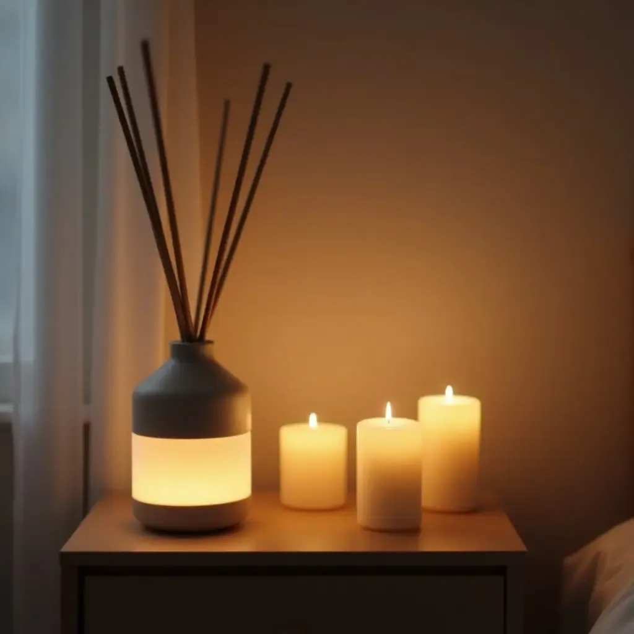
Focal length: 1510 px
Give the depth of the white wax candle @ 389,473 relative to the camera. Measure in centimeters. 127.7cm
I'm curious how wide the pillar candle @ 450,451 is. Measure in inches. 1.9in
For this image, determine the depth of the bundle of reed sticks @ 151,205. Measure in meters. 1.265m
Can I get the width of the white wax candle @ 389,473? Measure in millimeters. 53mm
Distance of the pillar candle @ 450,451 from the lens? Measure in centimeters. 134.0cm
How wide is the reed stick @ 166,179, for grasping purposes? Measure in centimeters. 0.4cm
